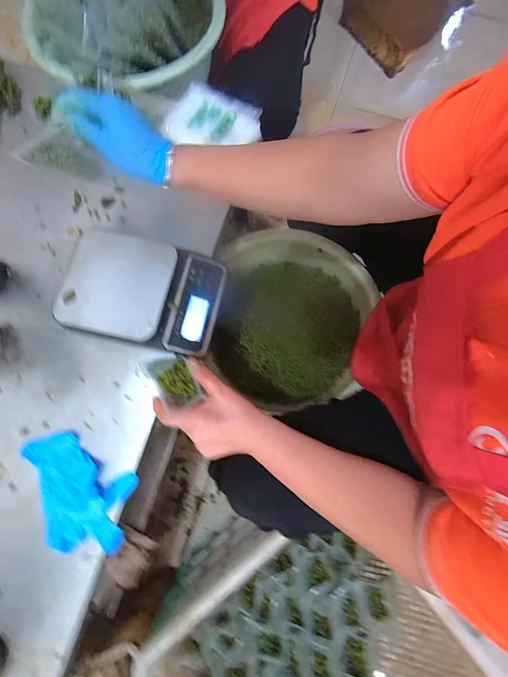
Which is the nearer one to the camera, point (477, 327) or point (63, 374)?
point (477, 327)

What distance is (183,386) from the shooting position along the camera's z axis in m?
0.358

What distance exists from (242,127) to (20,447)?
603 millimetres

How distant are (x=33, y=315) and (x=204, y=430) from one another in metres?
0.331

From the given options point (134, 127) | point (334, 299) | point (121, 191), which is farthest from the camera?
point (334, 299)

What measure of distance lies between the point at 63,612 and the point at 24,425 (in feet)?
0.789

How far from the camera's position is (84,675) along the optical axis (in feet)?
1.552

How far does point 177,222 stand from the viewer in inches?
22.56

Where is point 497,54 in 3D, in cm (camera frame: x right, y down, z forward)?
(104.2, -121.6, 120.5)

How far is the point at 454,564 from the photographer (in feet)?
0.763

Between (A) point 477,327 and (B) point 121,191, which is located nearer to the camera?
(A) point 477,327

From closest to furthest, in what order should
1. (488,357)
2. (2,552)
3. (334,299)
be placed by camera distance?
(488,357) → (2,552) → (334,299)

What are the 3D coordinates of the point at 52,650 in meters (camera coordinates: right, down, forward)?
(-0.240, 0.372, 0.334)

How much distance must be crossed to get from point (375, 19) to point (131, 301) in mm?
1505

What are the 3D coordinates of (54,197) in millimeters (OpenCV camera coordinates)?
(-336, -238, 473)

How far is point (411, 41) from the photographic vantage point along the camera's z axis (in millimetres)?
1037

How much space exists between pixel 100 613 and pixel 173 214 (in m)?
0.775

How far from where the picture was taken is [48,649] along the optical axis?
33.4 cm

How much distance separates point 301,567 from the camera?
0.501m

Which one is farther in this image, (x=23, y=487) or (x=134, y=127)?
(x=23, y=487)

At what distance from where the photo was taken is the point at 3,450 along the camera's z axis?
1.275ft

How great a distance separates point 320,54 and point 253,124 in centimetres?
99.8

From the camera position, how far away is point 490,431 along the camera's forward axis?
0.214m
